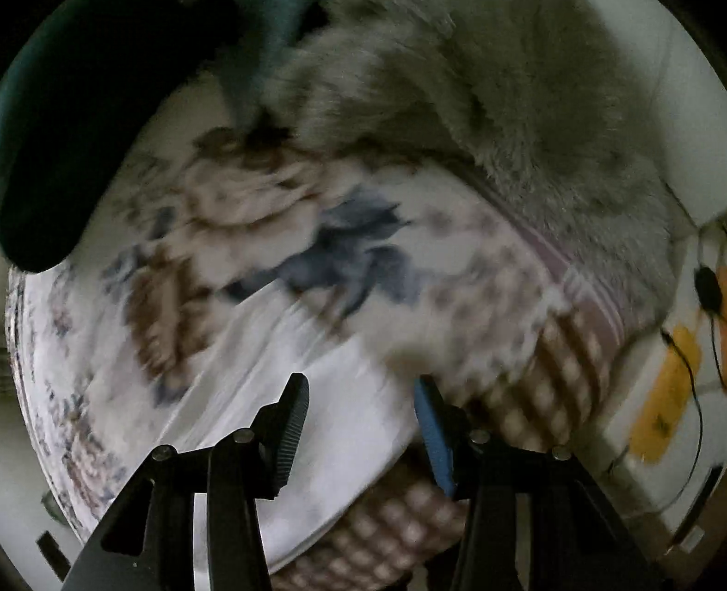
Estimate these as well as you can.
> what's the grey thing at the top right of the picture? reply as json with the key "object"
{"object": "fluffy blanket or throw"}
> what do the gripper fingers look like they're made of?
black plastic, by the look of it
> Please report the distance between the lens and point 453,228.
Roughly 0.208 m.
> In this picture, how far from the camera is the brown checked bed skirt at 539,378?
Close to 0.184 m.
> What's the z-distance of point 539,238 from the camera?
Its depth is about 0.193 m.
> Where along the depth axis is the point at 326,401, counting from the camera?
0.213 m, roughly.
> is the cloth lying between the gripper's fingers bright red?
no, it's white
